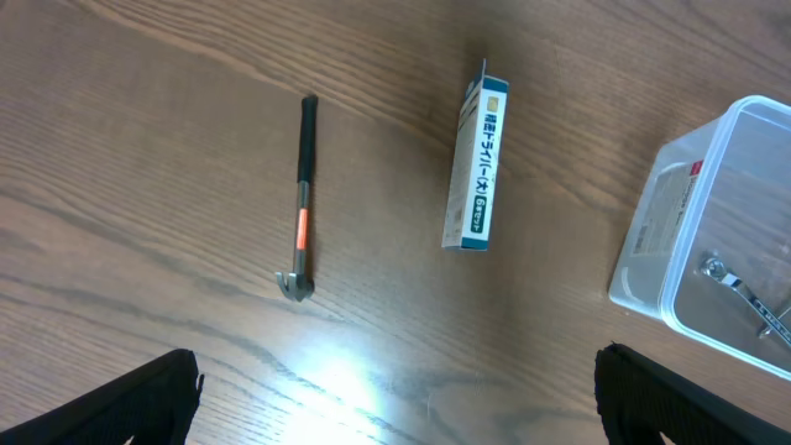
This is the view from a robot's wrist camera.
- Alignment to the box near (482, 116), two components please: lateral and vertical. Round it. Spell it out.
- right by six centimetres and up by one centimetre
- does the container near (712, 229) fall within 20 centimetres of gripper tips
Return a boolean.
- false
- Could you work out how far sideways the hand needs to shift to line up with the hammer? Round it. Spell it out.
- left by eight centimetres
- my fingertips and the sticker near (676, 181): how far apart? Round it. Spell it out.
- thirty-five centimetres
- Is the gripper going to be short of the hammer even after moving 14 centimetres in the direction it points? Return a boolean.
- true
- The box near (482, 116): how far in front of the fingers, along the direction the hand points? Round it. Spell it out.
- twenty-four centimetres
